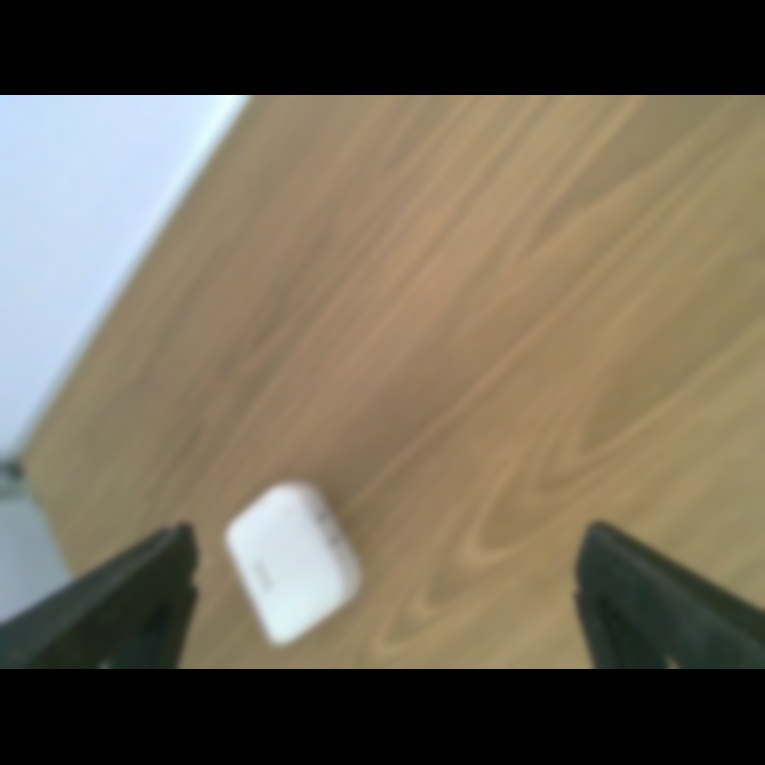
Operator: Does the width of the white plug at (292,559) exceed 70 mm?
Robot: No
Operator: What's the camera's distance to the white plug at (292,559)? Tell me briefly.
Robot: In camera coordinates, the white plug at (292,559) has a depth of 220 mm.
